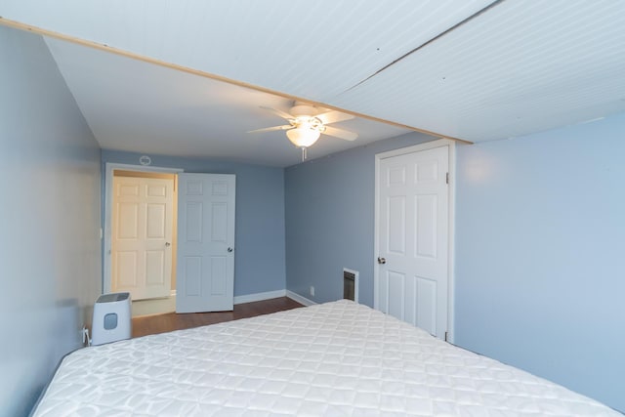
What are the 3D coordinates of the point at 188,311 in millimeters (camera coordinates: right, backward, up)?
(-1783, -4078, -1480)

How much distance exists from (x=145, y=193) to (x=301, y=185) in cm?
262

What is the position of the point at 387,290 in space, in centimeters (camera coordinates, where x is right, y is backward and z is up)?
(80, -303, -88)

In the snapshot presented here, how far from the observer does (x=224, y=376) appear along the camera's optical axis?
1.21 meters

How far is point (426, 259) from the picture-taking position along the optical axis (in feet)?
8.70

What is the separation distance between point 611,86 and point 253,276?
4474mm

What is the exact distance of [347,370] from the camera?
4.13 ft

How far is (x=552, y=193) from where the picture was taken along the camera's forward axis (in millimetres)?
1877

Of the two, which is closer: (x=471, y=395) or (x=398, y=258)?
(x=471, y=395)

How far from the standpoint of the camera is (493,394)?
1099 mm

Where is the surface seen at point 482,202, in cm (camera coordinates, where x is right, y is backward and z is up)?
(136, -225, 5)

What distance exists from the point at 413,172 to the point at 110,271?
13.1 feet

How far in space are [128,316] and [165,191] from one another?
2851 millimetres

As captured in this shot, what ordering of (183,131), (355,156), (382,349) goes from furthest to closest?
(355,156) → (183,131) → (382,349)

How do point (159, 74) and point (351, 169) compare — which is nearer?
point (159, 74)

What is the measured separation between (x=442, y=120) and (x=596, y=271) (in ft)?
4.21

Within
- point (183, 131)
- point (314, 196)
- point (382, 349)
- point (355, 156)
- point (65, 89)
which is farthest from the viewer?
point (314, 196)

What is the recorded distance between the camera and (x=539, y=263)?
193 centimetres

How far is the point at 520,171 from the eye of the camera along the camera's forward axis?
2.04 meters

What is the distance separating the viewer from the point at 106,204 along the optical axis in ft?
12.0

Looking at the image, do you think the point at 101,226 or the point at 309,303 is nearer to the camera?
the point at 101,226

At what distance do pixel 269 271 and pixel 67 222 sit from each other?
3297 millimetres

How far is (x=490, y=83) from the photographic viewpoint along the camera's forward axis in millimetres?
1299
